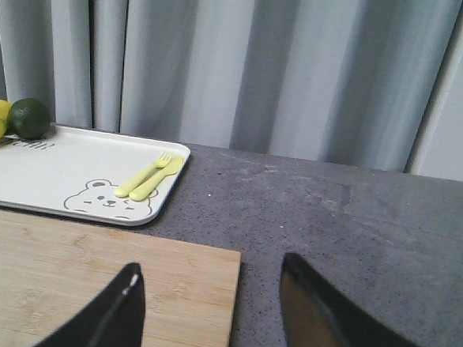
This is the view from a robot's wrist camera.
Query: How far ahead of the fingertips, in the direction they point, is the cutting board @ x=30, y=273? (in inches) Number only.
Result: 8.5
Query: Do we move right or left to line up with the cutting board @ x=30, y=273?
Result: left
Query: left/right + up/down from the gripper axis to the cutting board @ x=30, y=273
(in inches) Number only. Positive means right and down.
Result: (-6.8, 5.5)
